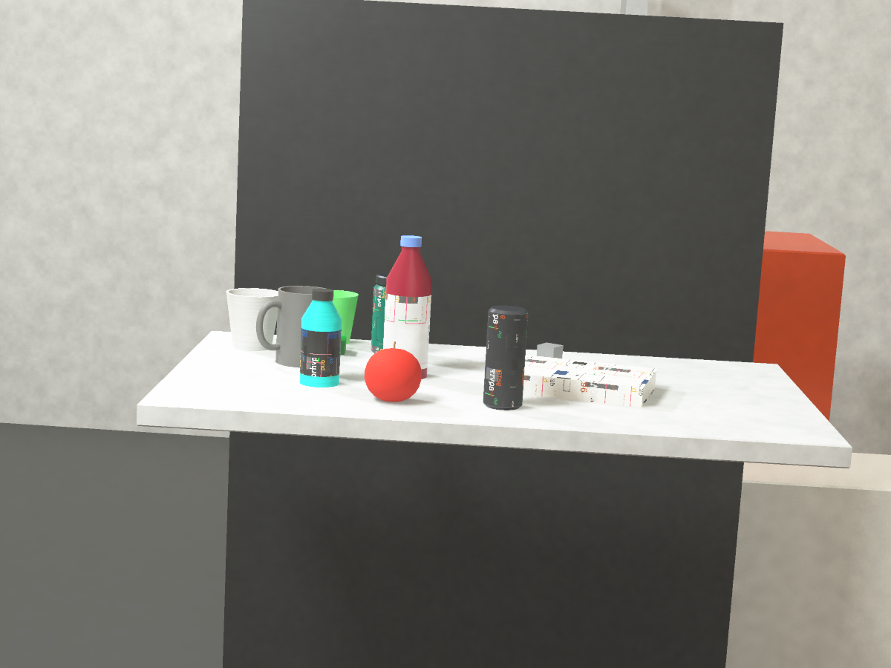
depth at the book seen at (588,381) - 2.2 m
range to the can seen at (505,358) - 2.1 m
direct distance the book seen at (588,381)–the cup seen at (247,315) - 0.5 m
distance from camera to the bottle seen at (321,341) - 2.2 m
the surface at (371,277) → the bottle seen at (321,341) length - 0.7 m
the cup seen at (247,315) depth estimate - 2.4 m
